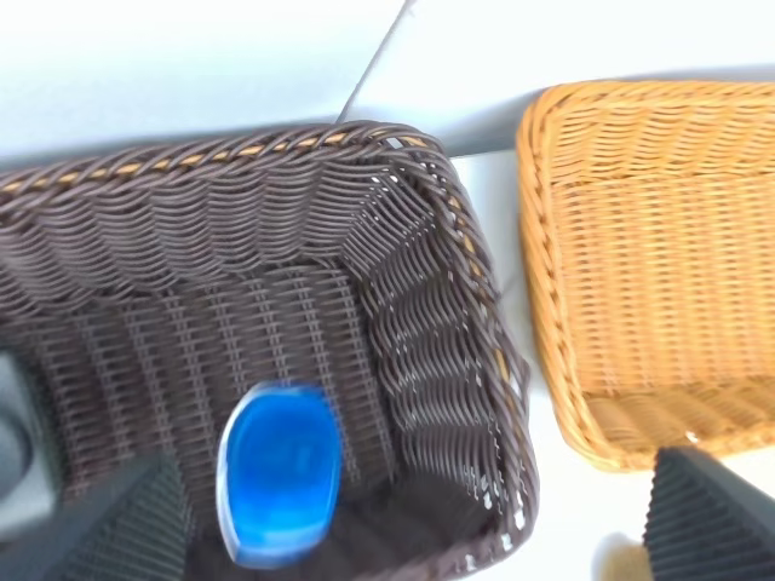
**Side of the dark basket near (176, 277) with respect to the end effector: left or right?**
Left.

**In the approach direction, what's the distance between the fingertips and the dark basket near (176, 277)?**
23.0 centimetres.

